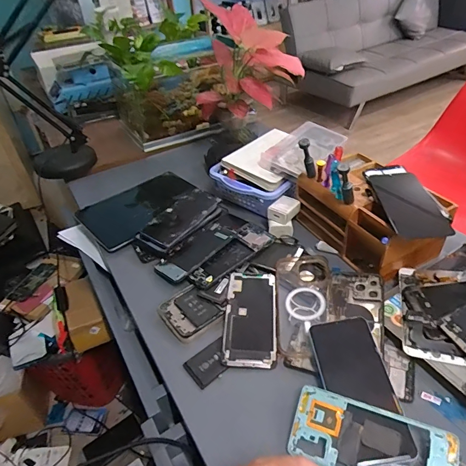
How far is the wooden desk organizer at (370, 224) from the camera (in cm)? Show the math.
Endpoints: (298, 178), (440, 253)
Real size ≈ 26.5 cm
Size in the image = sqrt((440 - 298)^2 + (253 - 178)^2) = 161 px
Focal length ≈ 370 px
Depth = focal length * real size / size in the image = 370 * 26.5 / 161 = 60.9 cm
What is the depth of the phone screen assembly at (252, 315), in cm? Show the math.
Endpoints: (252, 275), (247, 368)
Real size ≈ 13.3 cm
Size in the image = sqrt((252 - 247)^2 + (368 - 275)^2) = 93 px
Depth = focal length * real size / size in the image = 370 * 13.3 / 93 = 52.9 cm
